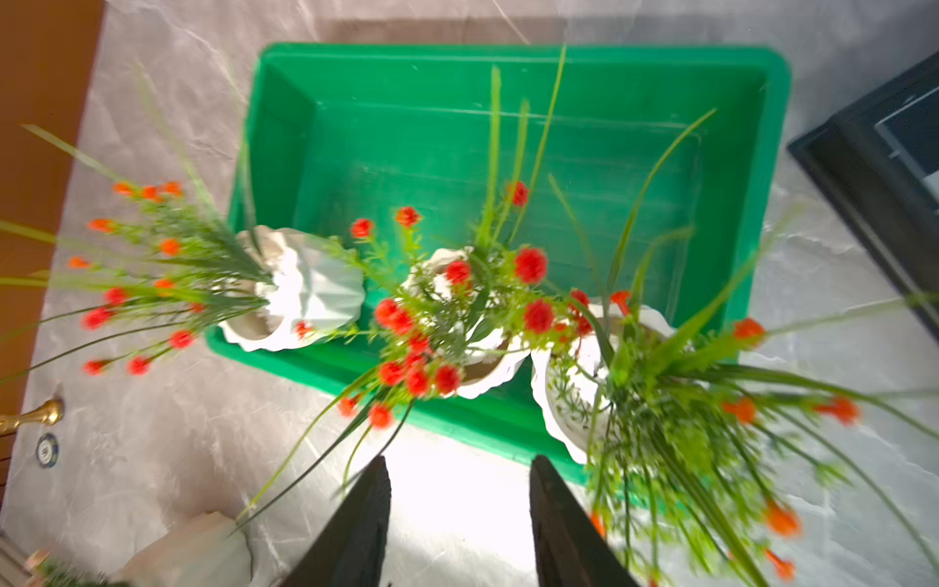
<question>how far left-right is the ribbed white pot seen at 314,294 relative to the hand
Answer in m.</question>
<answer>left 0.109</answer>
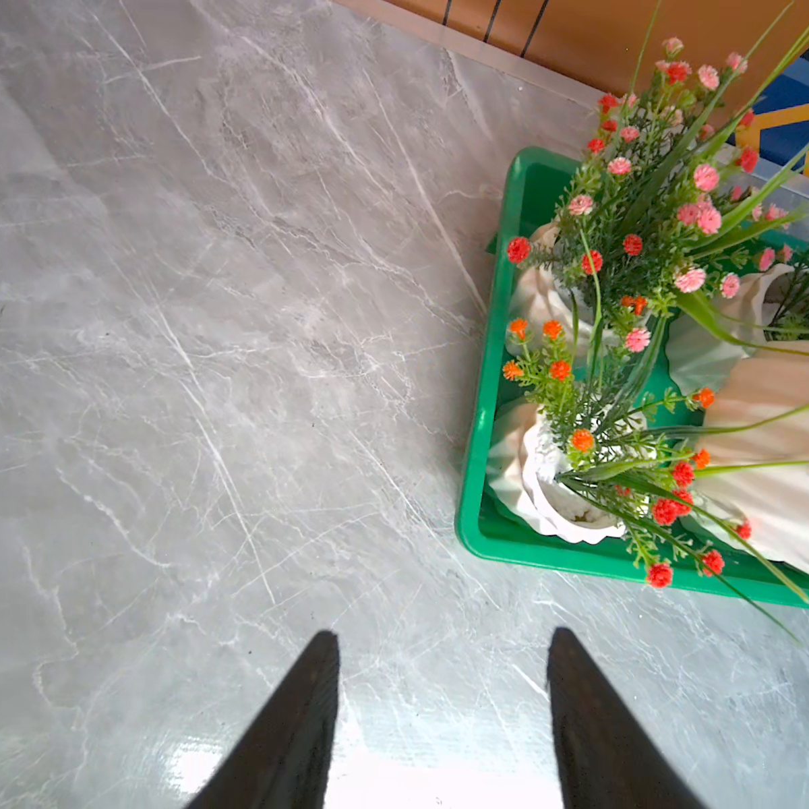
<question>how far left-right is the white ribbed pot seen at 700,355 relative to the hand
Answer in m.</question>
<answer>right 0.186</answer>
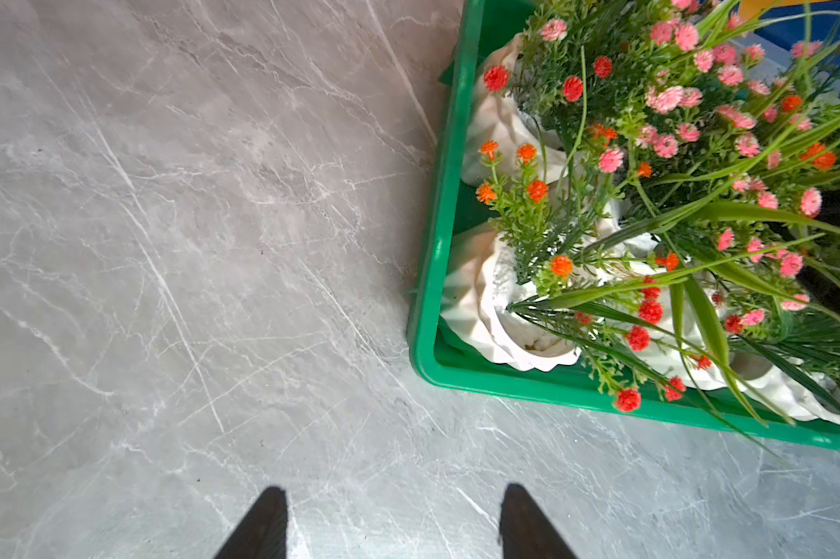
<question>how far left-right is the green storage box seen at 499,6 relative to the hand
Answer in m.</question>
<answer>right 0.068</answer>
